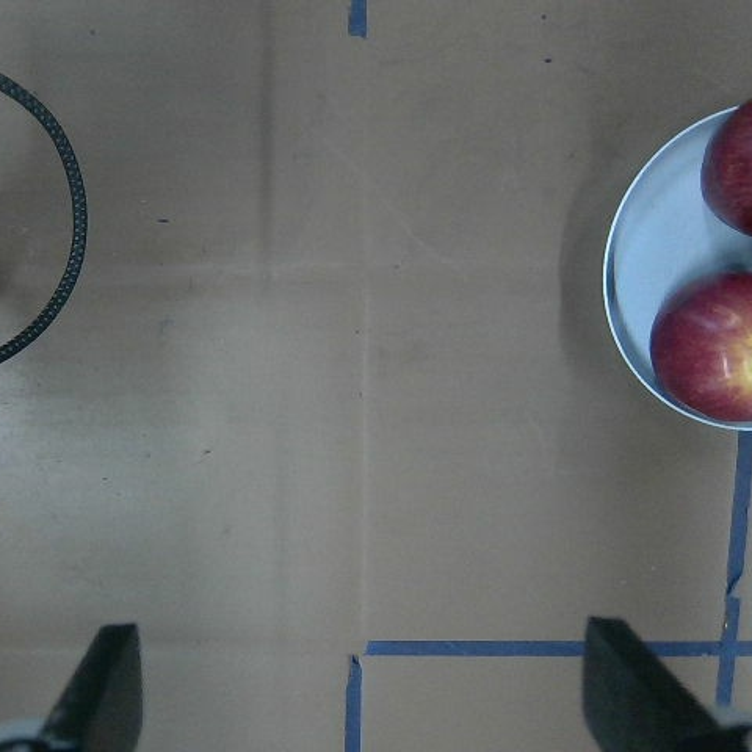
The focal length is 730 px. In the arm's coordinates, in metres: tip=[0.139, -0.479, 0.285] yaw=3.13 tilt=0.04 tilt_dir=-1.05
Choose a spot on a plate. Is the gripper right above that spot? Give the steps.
Plate: pixel (668, 242)
Going straight down, the gripper lands at: (336, 438)
Error right in the image ~ 0.194 m
Error up in the image ~ 0.113 m
Image right, in the arm's axes = (cos(yaw), sin(yaw)) = (cos(3.13), sin(3.13)) = (-1.000, 0.012)
Image up, in the arm's axes = (-sin(yaw), cos(yaw)) = (-0.012, -1.000)
Move = error right * image right + error up * image up = 0.194 * (-1.000, 0.012) + 0.113 * (-0.012, -1.000) = (-0.195, -0.111) m
New position = tip + move = (0.139, -0.479) + (-0.195, -0.111) = (-0.056, -0.590) m
Distance to move = sqrt((-0.195)**2 + (-0.111)**2) = 0.224 m
Lined up (within 0.02 m)? 0.224 >= 0.02, so no
